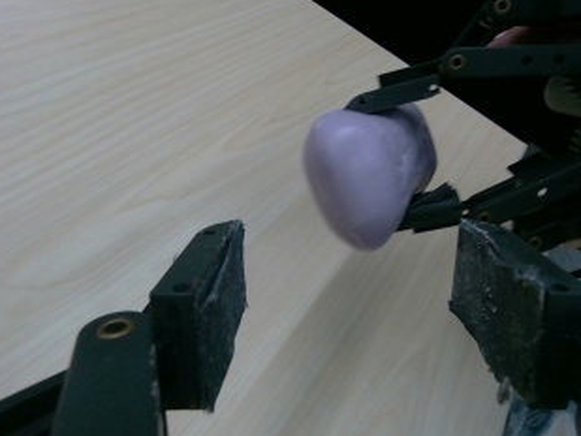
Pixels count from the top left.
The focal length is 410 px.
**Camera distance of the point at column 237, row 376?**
I'd estimate 214 mm.

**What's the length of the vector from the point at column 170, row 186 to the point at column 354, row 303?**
Best guess: 142 mm.

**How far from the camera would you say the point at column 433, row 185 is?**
The depth is 351 mm.

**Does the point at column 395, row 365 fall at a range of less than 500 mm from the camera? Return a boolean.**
True

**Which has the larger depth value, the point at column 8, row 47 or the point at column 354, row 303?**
It would be the point at column 8, row 47.

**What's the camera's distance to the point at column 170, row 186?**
I'd say 275 mm.

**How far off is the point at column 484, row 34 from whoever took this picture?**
143 mm from the camera.

